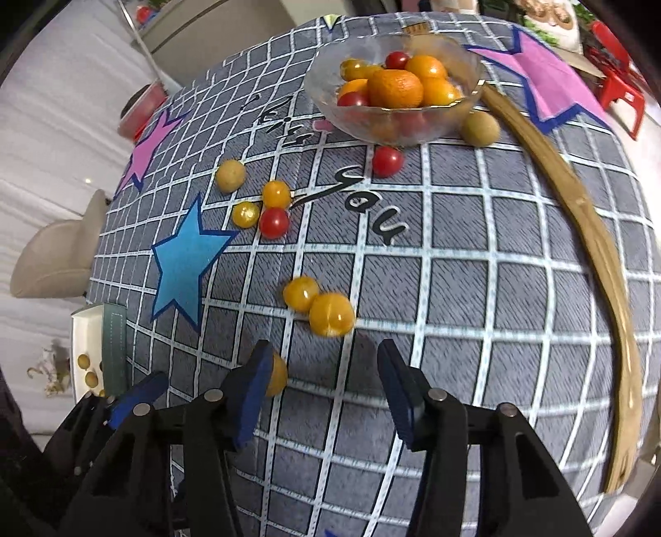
Which sits closer to the camera, the surface at column 482, row 210 or the surface at column 321, row 158, in this frame?
1) the surface at column 482, row 210
2) the surface at column 321, row 158
1
Out of the surface at column 262, row 107 and the surface at column 407, row 198, which is closer in?
1) the surface at column 262, row 107
2) the surface at column 407, row 198
2
What distance is there between the surface at column 482, row 210 and the surface at column 407, row 198?
1) 2.8 inches
2) 6.4 inches
3) 4.3 inches
4) 1.9 inches
4
depth check: the surface at column 469, row 269 vs the surface at column 296, row 236, which is farther
1) the surface at column 469, row 269
2) the surface at column 296, row 236
2
Camera-to-surface at column 469, row 246 range?
1) 2.4 inches
2) 1.2 inches
3) 4.9 inches
3
how far between the surface at column 469, row 246 and the surface at column 296, row 236
1) 4.3 inches
2) 2.3 inches
1
Estimate how far the surface at column 469, row 269 lies from the surface at column 321, row 158 in the physical scene.
1) 5.1 inches
2) 9.9 inches
3) 1.3 inches
4) 2.6 inches
1
